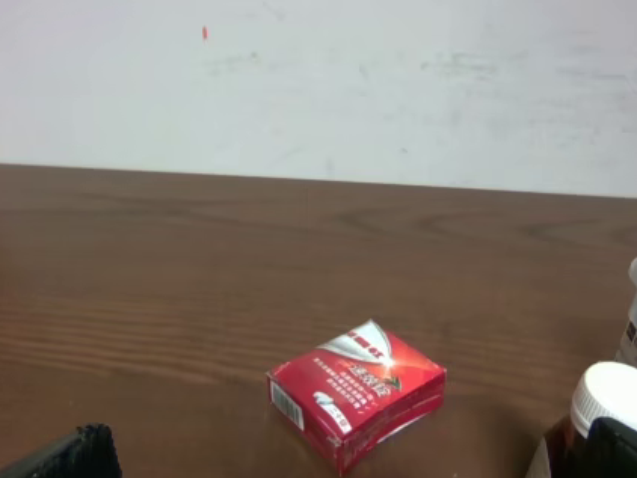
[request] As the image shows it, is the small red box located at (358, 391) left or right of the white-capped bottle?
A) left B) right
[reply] A)
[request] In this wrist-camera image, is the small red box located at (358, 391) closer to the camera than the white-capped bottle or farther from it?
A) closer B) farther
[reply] B)
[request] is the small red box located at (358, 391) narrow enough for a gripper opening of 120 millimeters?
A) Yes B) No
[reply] A)
